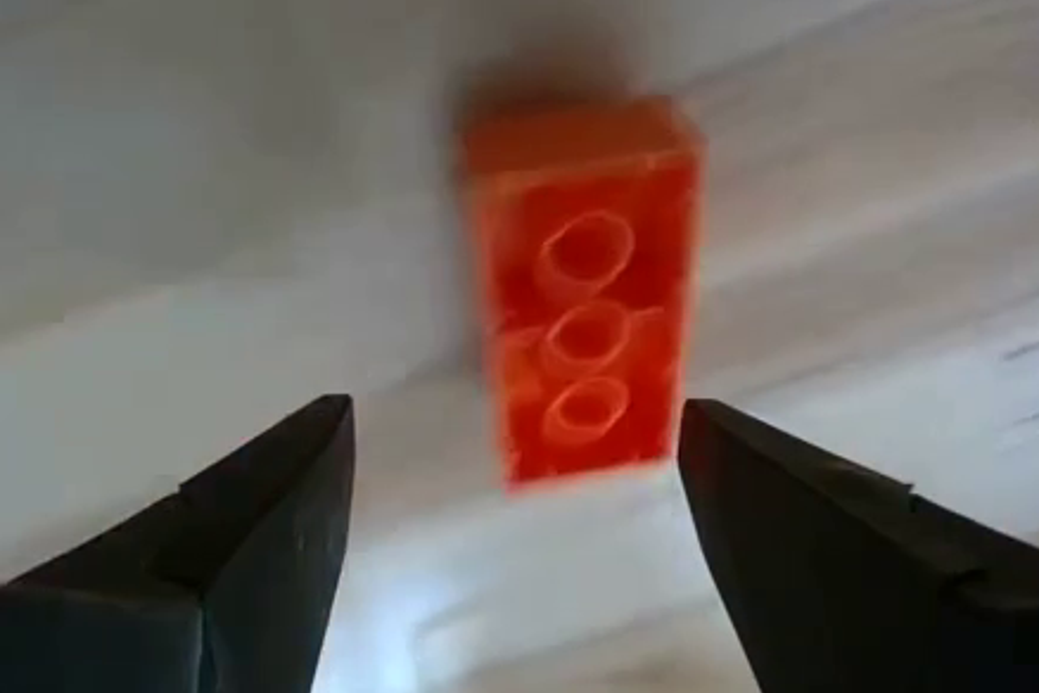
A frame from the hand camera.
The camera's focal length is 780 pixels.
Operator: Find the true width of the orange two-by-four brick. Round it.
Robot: ~3 centimeters
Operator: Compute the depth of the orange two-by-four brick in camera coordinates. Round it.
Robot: ~10 centimeters
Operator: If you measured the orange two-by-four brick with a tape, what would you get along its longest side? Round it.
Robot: ~6 centimeters
